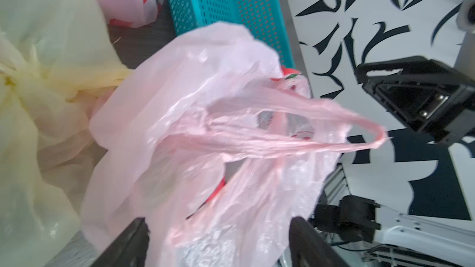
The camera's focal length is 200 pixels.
Q: How far is the plastic bag located at (218, 131) displaced vertically from the end effector's aim, in the end effector frame?
A: Target offset 0.7 inches up.
Q: How far must the fingertips go to be at the tied yellow bag located at (21, 62)?
A: roughly 6.1 inches
Q: Looking down the gripper's axis, how far ahead of the tips is the plastic bag located at (218, 131)?
A: Around 2.2 inches to go.
